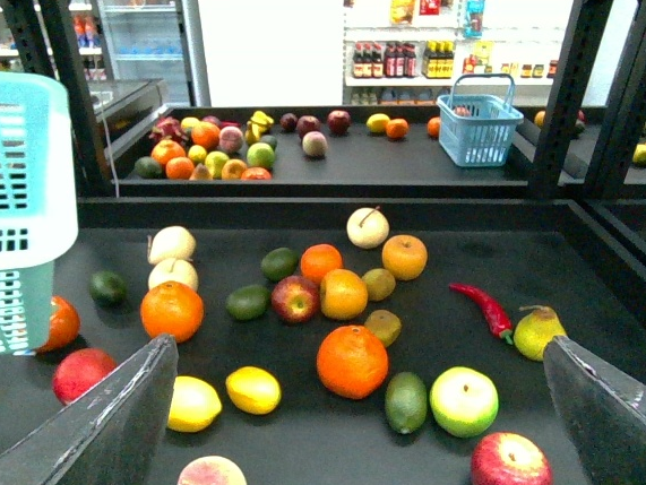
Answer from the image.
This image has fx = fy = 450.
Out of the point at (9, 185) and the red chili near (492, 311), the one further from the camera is the red chili near (492, 311).
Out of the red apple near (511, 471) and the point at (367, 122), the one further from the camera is the point at (367, 122).
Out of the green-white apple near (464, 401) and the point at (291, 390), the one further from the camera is the point at (291, 390).
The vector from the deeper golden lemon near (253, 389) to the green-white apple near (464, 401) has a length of 0.26 metres.
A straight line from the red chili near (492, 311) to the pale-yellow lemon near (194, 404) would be 0.48 metres long.
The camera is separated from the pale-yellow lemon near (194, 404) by 0.55 metres.
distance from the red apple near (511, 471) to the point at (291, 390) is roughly 0.30 metres
